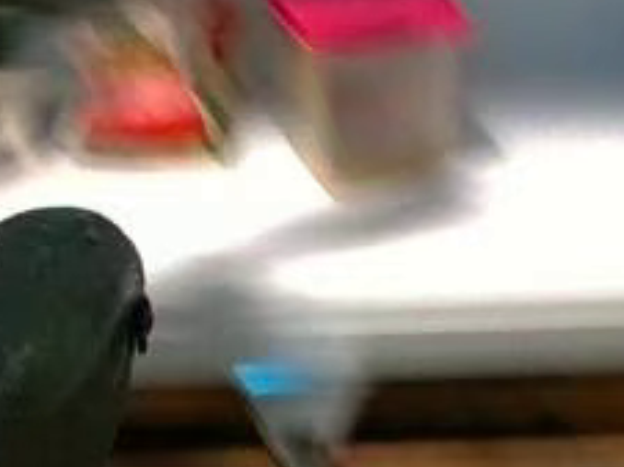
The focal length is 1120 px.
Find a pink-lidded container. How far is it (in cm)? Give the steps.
Position in the image: (374, 34)
Edges: (280, 79), (462, 50)
Size in pixels = √((462 − 280)² + (79 − 50)²) = 184 px
Actual size ≈ 7.3 cm
Distance = focal length × actual size ÷ size in pixels = 1120 × 7.3 ÷ 184 = 44.4 cm
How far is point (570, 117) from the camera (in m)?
0.479
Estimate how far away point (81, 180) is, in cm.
43.7
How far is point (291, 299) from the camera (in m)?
0.381
